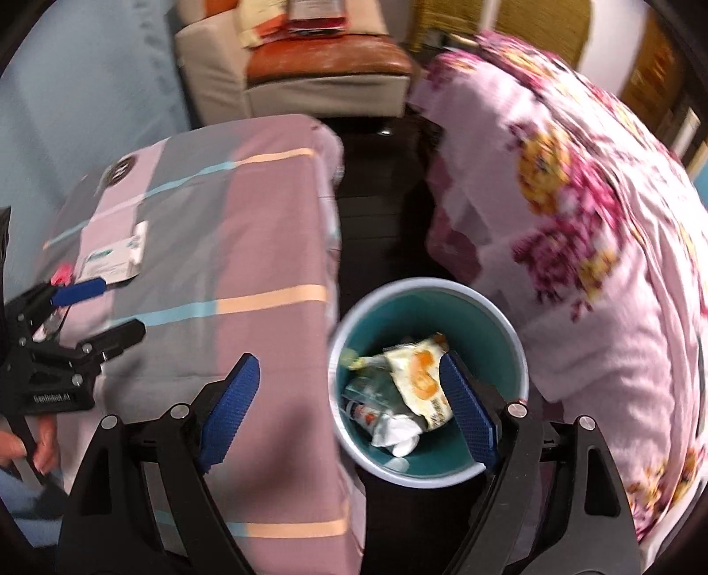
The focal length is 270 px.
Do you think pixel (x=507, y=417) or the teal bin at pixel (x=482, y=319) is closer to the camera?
pixel (x=507, y=417)
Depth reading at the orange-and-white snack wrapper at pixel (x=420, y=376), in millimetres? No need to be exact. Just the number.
339
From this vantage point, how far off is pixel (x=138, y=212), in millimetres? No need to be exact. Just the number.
290
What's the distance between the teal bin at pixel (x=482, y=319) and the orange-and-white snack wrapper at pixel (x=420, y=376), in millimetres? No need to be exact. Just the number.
111
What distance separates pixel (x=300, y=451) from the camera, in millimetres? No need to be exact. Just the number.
184
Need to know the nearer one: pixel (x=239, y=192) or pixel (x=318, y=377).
pixel (x=318, y=377)
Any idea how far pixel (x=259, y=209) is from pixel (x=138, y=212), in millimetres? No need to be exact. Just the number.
201
